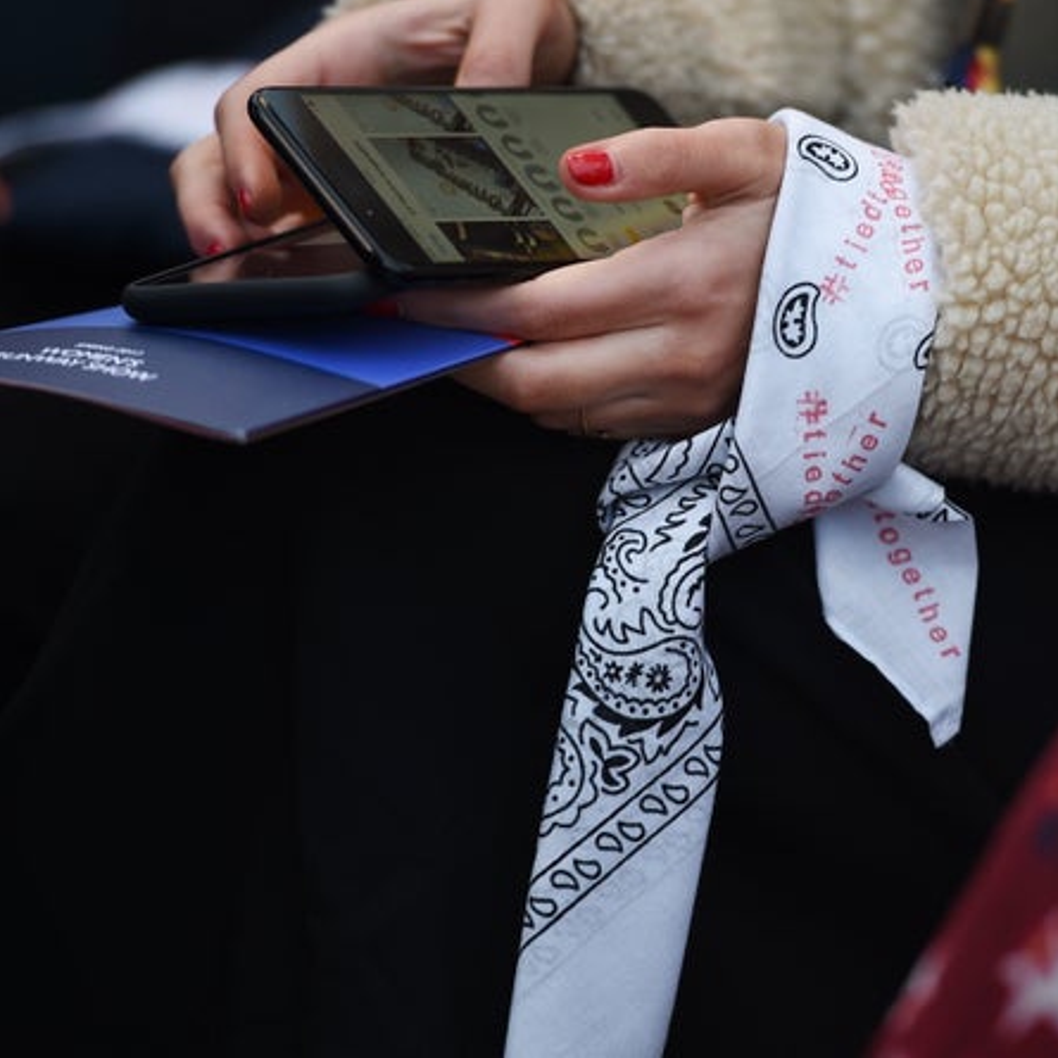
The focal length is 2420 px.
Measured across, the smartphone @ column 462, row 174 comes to 66 millimetres.
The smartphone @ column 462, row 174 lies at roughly 839 millimetres from the camera.
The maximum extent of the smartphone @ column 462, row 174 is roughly 150 millimetres.
